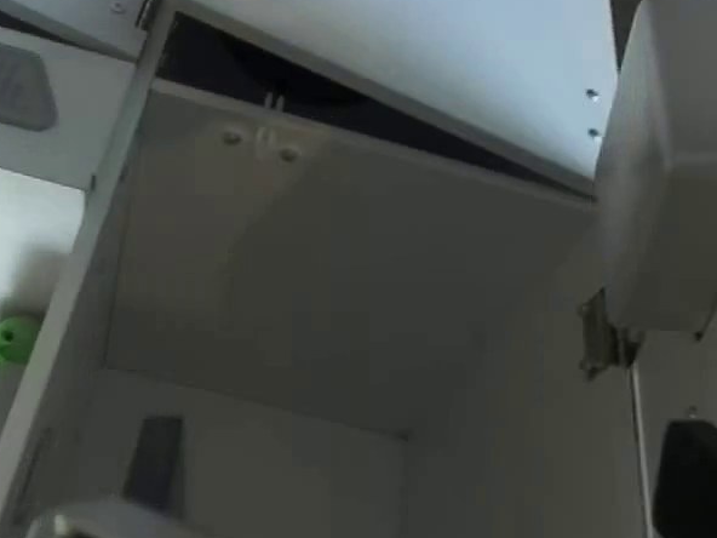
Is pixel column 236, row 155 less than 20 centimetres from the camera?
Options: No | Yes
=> No
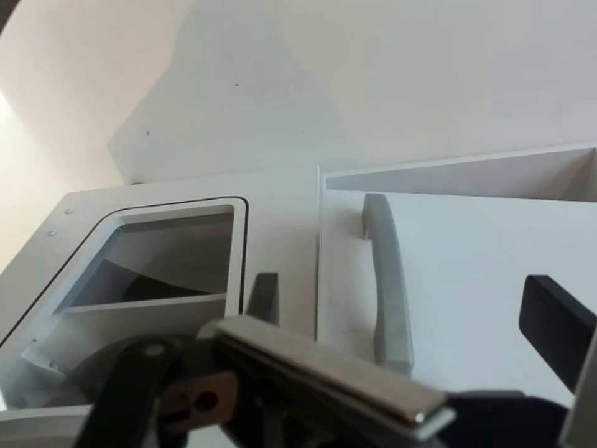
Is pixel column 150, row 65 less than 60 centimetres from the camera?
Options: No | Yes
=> Yes
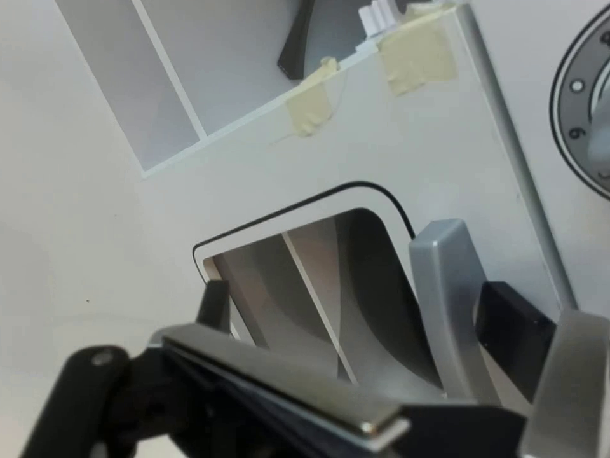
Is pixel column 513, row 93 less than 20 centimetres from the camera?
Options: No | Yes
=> Yes
